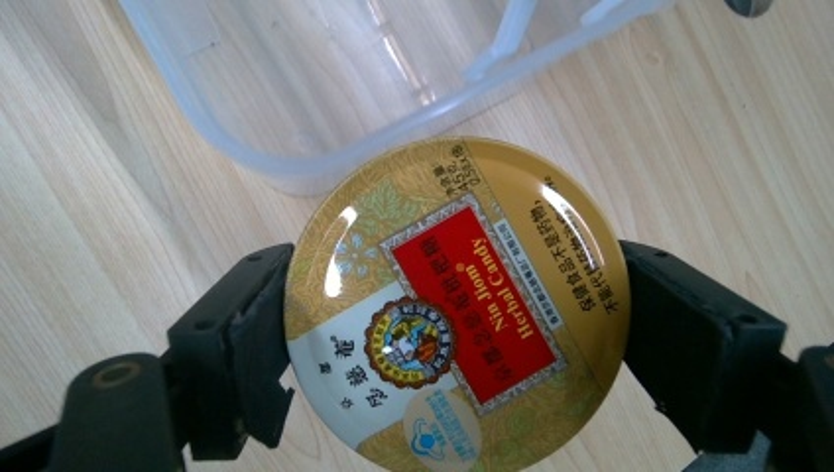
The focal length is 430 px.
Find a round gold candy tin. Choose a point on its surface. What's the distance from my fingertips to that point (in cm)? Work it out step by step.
Where the fingertips would meet: pixel (449, 261), depth ≈ 11.2 cm
Round gold candy tin: pixel (459, 307), depth ≈ 8.1 cm
Forward = object depth − fingertip depth = 8.1 − 11.2 = -3.1 cm
Right of the fingertips ≈ -0.1 cm
Down from the fingertips ≈ 0.7 cm
Straight-line distance = √(forward² + right² + down²) = √((-3.1)² + (-0.1)² + 0.7²) = 3.2 cm
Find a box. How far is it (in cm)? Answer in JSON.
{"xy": [313, 83], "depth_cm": 22.7}
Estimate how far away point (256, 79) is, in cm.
22.1
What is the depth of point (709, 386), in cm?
6.6
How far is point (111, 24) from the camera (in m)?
0.207
